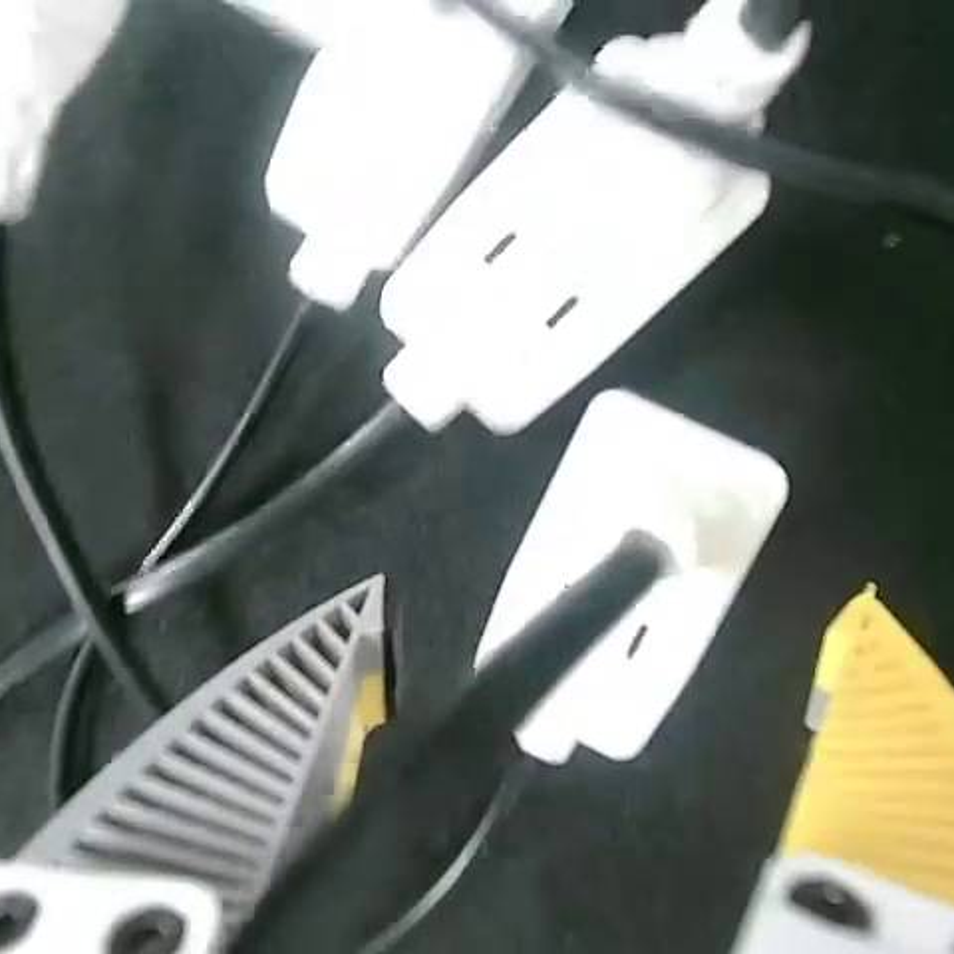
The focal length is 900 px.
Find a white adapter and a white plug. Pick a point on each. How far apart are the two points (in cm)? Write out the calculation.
White adapter: at (595, 217), depth ≈ 11.5 cm
White plug: at (410, 84), depth ≈ 10.8 cm
Difference across the image ≈ 2.7 cm
Depth difference = 11.5 - 10.8 = 0.7 cm
Total distance = sqrt(difference across the image^2 + depth difference^2) = sqrt(2.7^2 + 0.7^2) = 2.8 cm
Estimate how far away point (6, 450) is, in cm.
12.2
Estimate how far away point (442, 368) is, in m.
0.127
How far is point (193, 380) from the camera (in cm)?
14.3
